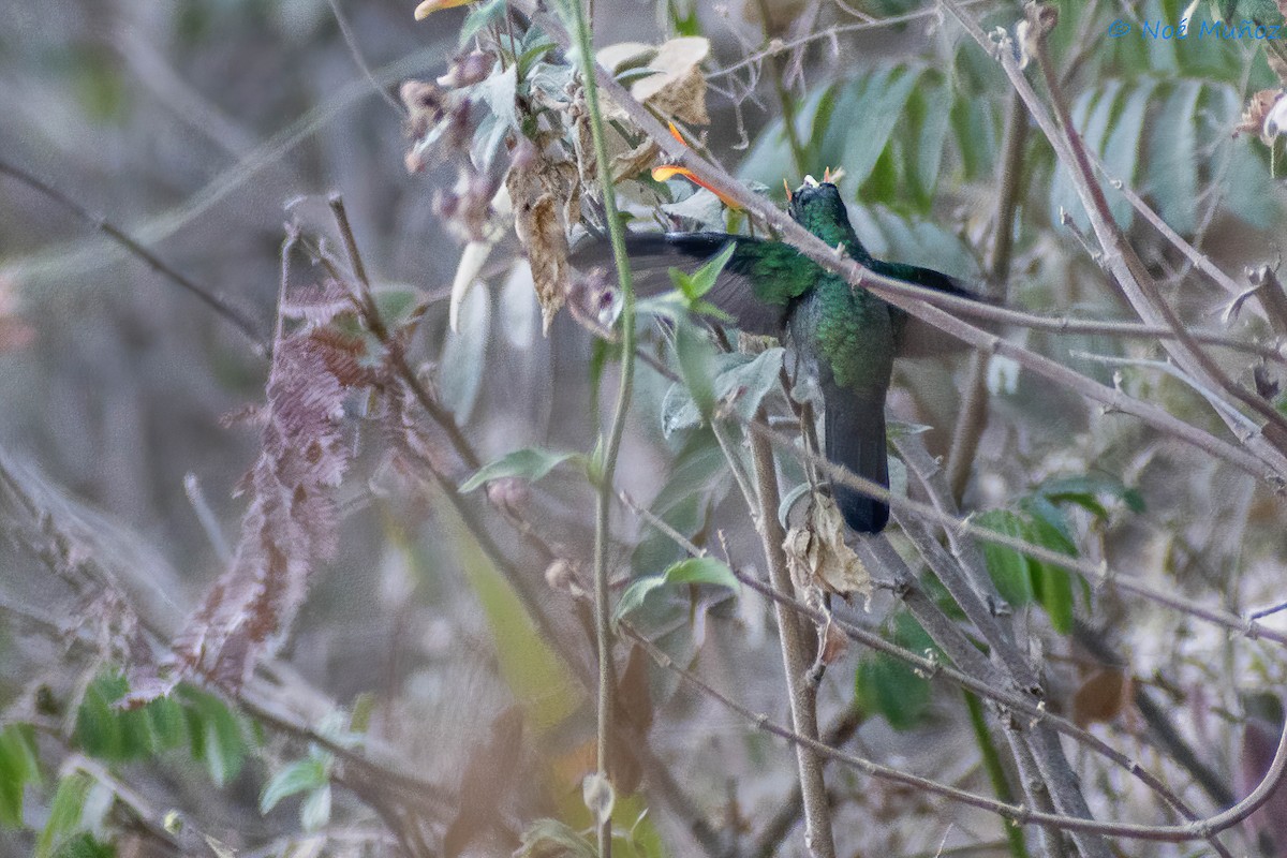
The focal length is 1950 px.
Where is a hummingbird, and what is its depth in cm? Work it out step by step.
Location: (811, 323)
Edges: (722, 234), (888, 520)
Apparent span = sqrt((888 - 722)^2 + (520 - 234)^2) = 331 px
Real span: about 9.2 cm
Depth = focal length * real span / apparent span = 1950 * 9.2 / 331 = 54.2 cm
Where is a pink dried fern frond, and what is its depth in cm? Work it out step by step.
Location: (278, 509)
Edges: (217, 683), (324, 301)
Apparent span = sqrt((324 - 217)^2 + (683 - 301)^2) = 397 px
Real span: about 9.6 cm
Depth = focal length * real span / apparent span = 1950 * 9.6 / 397 = 47.2 cm
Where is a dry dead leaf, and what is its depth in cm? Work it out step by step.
Location: (546, 220)
Edges: (530, 143), (548, 330)
Apparent span = sqrt((548 - 530)^2 + (330 - 143)^2) = 188 px
Real span: about 4.3 cm
Depth = focal length * real span / apparent span = 1950 * 4.3 / 188 = 44.6 cm
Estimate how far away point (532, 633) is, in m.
0.519
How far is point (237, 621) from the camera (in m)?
0.471
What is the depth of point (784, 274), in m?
0.535
